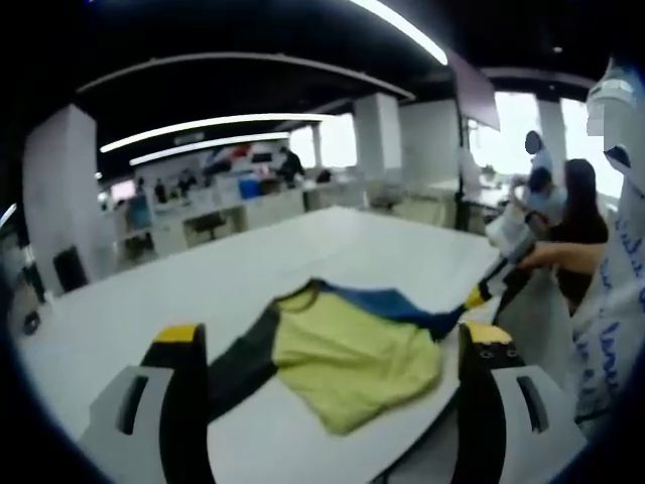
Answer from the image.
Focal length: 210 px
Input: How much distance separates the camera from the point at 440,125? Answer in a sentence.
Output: The point at 440,125 sits 424.1 centimetres from the camera.
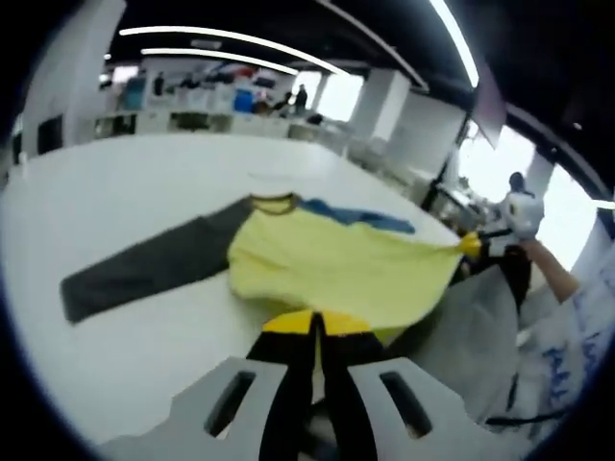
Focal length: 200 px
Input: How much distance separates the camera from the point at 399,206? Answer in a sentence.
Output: The point at 399,206 sits 82.1 centimetres from the camera.
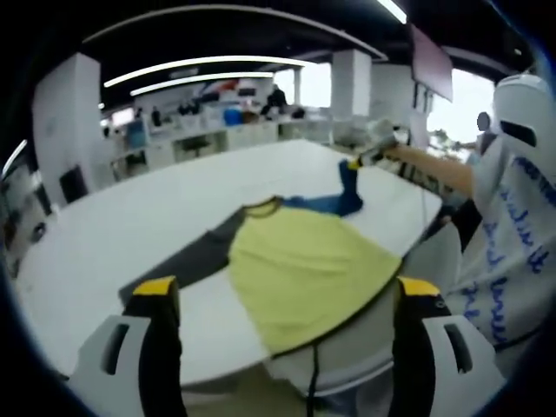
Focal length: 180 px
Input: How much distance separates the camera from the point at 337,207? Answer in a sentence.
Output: The point at 337,207 sits 61.0 centimetres from the camera.
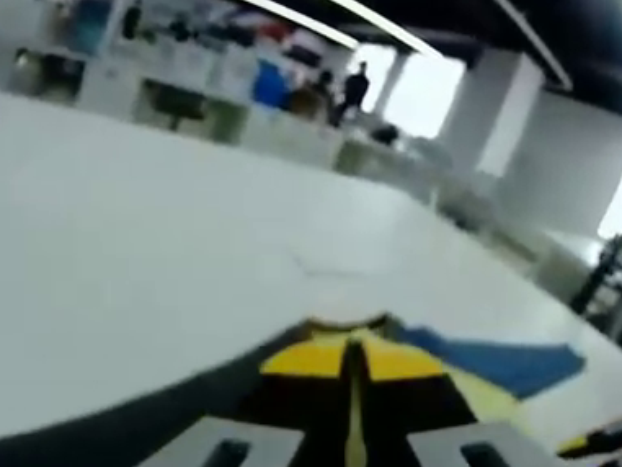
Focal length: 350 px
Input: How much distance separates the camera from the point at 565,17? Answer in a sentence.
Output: The point at 565,17 sits 238.4 centimetres from the camera.
